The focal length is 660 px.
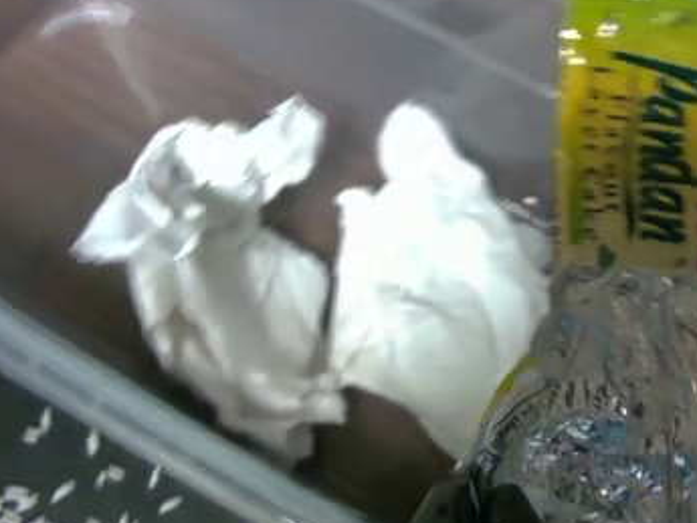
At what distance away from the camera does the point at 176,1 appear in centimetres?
26.8

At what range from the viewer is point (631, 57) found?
0.13 m

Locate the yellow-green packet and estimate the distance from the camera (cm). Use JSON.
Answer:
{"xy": [687, 206], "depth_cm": 13.3}

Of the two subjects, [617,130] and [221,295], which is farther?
[221,295]

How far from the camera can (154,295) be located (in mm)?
188

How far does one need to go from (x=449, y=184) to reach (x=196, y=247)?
8.6 cm

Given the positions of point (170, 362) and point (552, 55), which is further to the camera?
point (170, 362)

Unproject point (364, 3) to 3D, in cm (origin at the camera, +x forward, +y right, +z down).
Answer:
(19.6, 0.5, -7.5)

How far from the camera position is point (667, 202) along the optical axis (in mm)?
134

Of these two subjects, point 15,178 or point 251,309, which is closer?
point 251,309

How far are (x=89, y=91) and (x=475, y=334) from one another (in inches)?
6.74

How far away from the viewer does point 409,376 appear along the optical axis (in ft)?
0.64

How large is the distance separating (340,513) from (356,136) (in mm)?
131

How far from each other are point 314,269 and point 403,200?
36 mm

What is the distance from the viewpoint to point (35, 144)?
25.7 centimetres

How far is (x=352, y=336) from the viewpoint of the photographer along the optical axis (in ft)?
0.66

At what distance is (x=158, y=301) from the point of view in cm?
18.9

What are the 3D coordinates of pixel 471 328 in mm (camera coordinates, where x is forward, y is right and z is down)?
(191, 37, 20)
